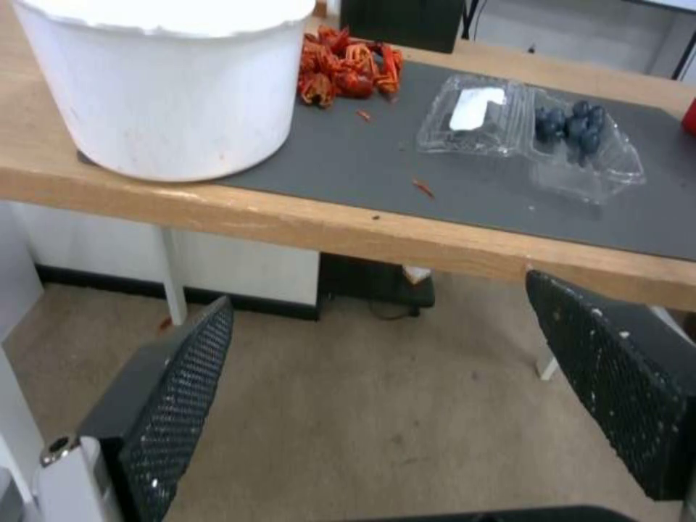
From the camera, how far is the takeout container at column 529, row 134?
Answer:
13.3 inches.
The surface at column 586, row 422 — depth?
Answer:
44.1 inches.
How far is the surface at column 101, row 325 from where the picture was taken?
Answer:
45.0 inches.
